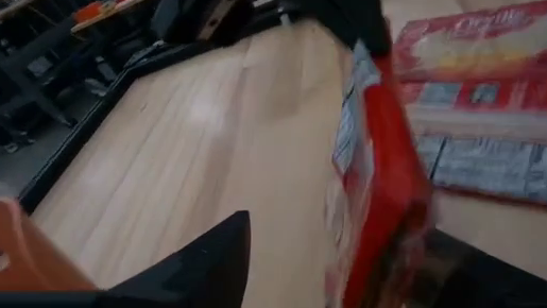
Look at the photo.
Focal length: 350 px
Query: So how far away from us is pixel (486, 229) in this picture?
A) 36 cm
B) 19 cm
Result: B) 19 cm
Query: Which would the camera see as farther away: pixel (211, 84) or pixel (118, 0)?
A) pixel (118, 0)
B) pixel (211, 84)
Result: A) pixel (118, 0)
Query: Estimate depth: pixel (189, 1).
A) 19 cm
B) 37 cm
Result: A) 19 cm
Query: What depth does the camera see pixel (56, 100) at?
A) 377 cm
B) 232 cm
Result: A) 377 cm
